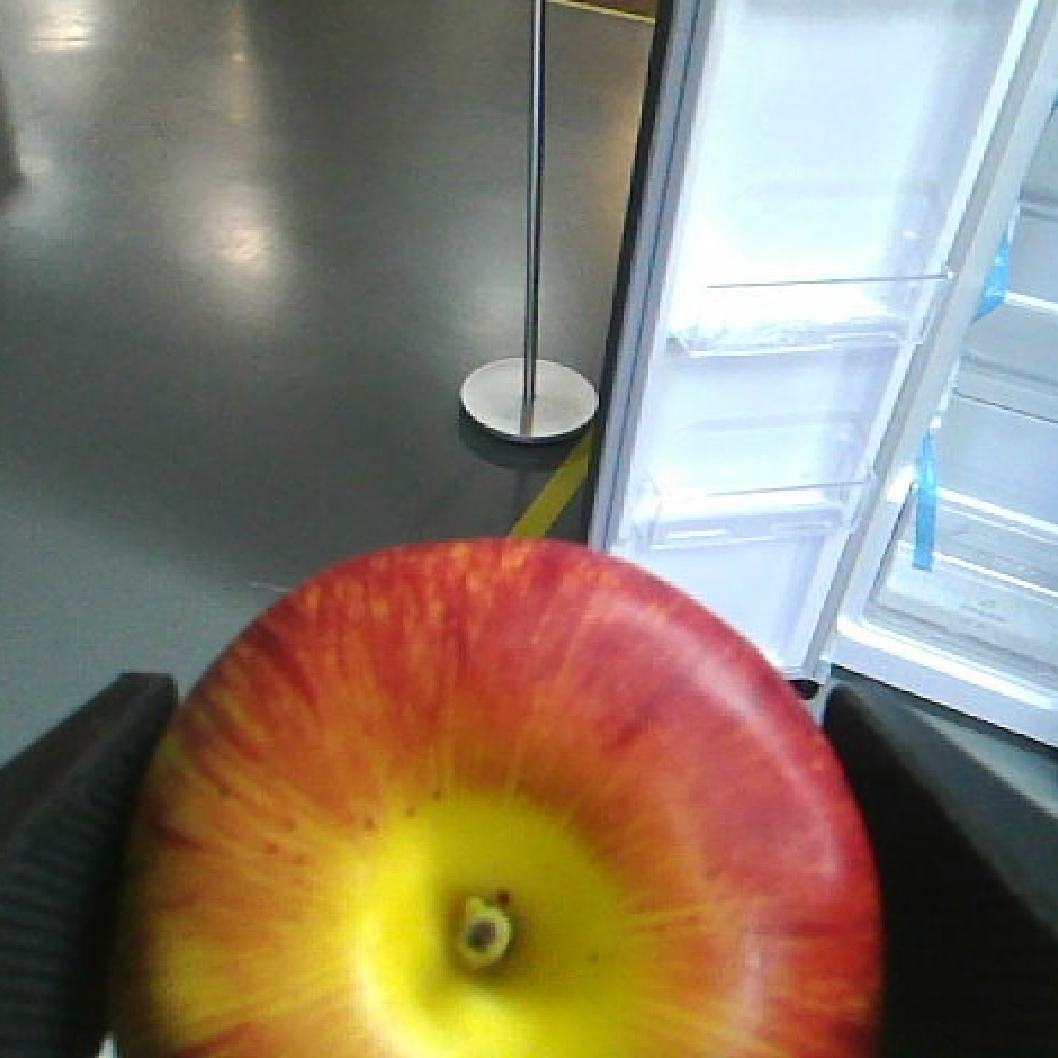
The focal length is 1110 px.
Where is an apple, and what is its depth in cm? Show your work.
Location: (500, 811)
Edges: (142, 798), (852, 798)
Size in pixels = 852 - 142 = 710 px
True size ≈ 6.0 cm
Depth = focal length * true size / size in pixels = 1110 * 6.0 / 710 = 9.4 cm
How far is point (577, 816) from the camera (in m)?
0.090
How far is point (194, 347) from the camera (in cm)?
232.4
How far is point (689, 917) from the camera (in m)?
0.087
